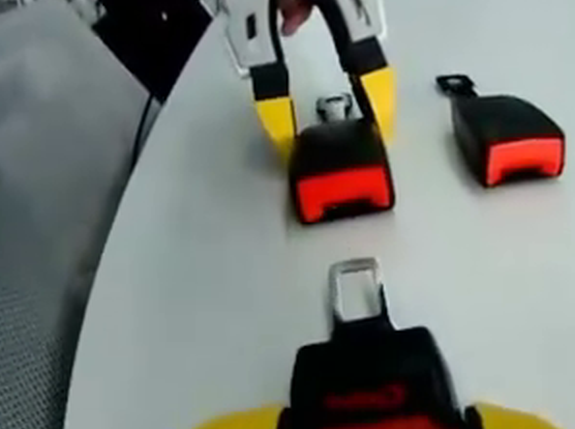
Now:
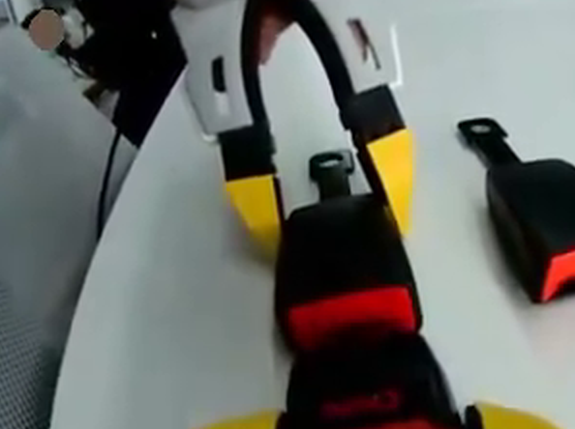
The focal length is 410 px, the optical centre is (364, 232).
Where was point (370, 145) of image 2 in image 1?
[363, 78]
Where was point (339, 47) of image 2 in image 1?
[341, 9]
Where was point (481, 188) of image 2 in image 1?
[448, 117]
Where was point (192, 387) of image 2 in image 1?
[217, 251]
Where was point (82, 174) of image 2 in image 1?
[115, 120]
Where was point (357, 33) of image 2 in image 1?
[353, 0]
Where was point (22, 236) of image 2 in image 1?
[66, 162]
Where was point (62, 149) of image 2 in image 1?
[99, 99]
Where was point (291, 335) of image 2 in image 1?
[300, 206]
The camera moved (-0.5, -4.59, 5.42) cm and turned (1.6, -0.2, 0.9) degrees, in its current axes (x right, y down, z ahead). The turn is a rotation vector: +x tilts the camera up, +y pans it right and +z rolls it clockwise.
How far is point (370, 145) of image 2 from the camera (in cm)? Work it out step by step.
Match in image 1: (363, 78)
Lens distortion: too large to triangulate
Estimated depth ≈ 18.0 cm
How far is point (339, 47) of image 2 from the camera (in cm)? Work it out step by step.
Match in image 1: (341, 9)
Lens distortion: too large to triangulate
Estimated depth ≈ 16.6 cm
